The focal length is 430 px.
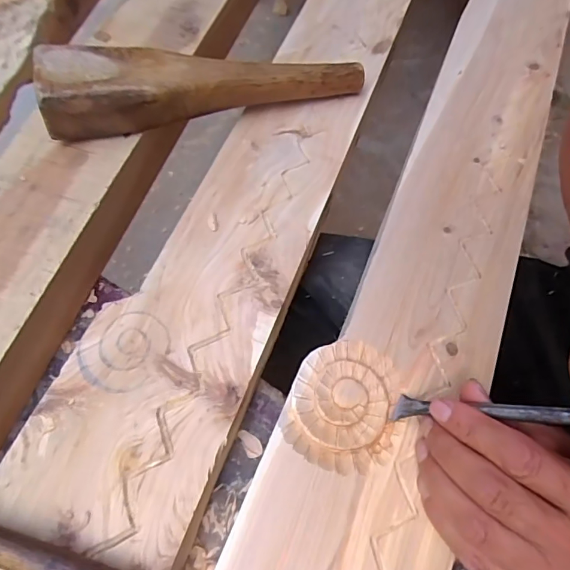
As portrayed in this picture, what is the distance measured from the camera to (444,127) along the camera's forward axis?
15.89 inches

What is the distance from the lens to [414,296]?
31.6cm

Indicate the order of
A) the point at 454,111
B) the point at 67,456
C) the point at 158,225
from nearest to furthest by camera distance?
the point at 67,456
the point at 454,111
the point at 158,225

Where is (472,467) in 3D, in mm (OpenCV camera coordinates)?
(96, 93, 221)

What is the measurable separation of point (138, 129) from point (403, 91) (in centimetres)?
120.8

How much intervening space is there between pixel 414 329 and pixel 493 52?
357 mm

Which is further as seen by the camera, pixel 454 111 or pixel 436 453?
pixel 454 111

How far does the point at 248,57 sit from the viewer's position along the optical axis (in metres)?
1.491

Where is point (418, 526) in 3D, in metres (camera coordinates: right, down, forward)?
(0.076, 0.138, 0.247)

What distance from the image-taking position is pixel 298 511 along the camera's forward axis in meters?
0.245

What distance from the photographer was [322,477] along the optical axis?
0.255 meters

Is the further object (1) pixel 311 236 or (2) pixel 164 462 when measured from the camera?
(1) pixel 311 236

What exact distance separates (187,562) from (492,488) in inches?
7.55

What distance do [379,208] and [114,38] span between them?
2.748ft

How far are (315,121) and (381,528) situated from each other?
0.331 m

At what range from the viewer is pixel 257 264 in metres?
0.326

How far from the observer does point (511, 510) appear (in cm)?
20.6

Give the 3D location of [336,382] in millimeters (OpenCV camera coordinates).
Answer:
(34, 65, 286)

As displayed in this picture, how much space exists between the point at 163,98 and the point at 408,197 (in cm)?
21.4

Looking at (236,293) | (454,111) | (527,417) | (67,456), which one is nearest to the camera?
(527,417)

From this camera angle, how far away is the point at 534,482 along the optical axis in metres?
0.208

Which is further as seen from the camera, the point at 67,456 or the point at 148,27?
the point at 148,27

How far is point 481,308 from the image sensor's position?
12.40 inches
